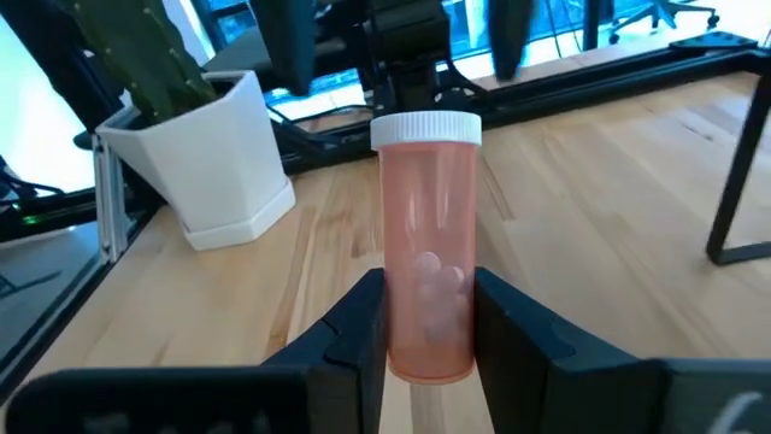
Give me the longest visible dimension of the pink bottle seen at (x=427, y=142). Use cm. 6 centimeters
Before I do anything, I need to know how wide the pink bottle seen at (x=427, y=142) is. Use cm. 2 centimeters
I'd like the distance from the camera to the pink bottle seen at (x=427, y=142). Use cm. 9 centimeters
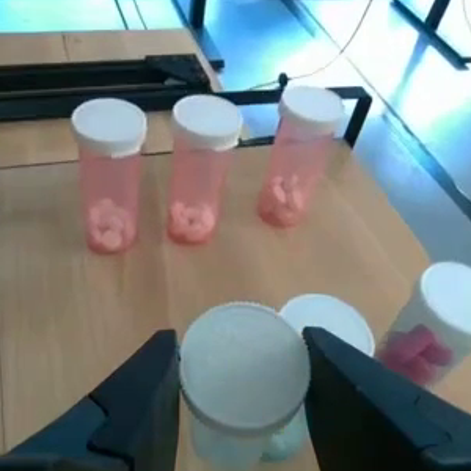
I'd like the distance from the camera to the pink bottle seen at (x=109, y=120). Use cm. 18 centimeters
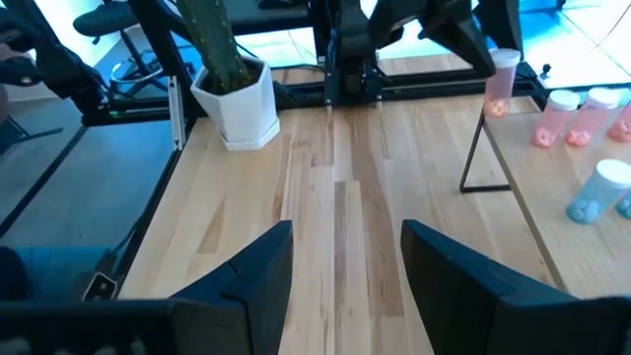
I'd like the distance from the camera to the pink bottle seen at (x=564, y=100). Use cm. 32 centimeters
